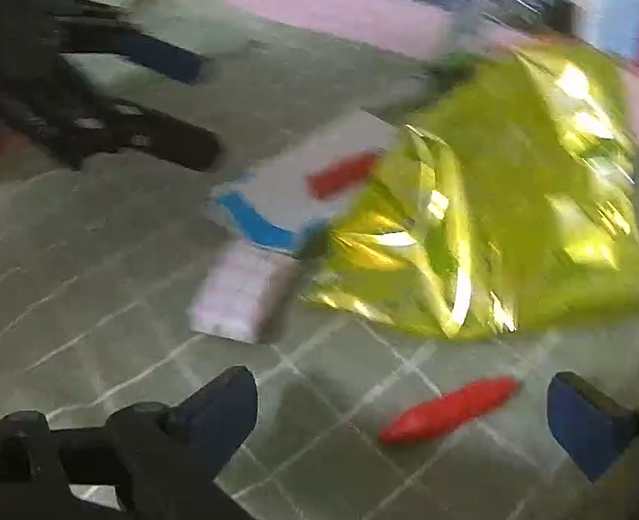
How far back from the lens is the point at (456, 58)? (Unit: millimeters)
336
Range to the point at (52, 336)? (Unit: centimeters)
19.9
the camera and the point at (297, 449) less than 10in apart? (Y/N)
Y
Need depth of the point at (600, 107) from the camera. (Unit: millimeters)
223
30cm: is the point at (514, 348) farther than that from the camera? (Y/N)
N
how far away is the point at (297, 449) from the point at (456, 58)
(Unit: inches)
10.5
